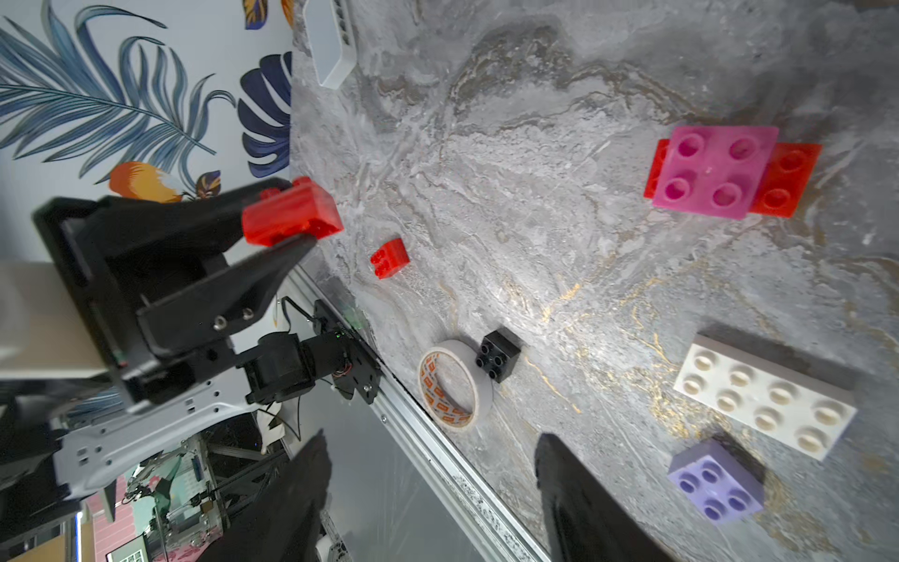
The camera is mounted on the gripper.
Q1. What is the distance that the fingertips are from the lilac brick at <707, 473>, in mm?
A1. Approximately 200 mm

